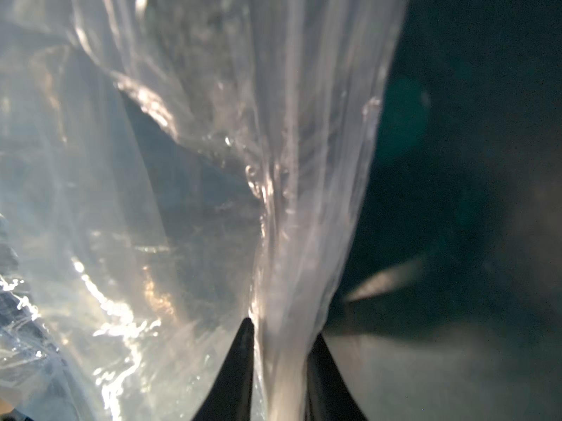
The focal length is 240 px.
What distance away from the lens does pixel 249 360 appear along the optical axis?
7.5cm

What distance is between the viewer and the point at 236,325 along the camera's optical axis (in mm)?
114

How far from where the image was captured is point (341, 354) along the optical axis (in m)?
0.094

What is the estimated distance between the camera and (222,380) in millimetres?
66

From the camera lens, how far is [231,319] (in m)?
0.114

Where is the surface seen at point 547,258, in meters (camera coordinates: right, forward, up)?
(0.056, 0.053, -0.009)

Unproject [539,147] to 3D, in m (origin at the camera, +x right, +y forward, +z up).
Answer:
(0.048, 0.046, 0.011)

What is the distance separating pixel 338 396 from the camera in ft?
0.207

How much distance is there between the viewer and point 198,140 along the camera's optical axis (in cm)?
6.5

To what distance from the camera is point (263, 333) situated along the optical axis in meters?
0.096

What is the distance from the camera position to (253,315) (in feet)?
0.344
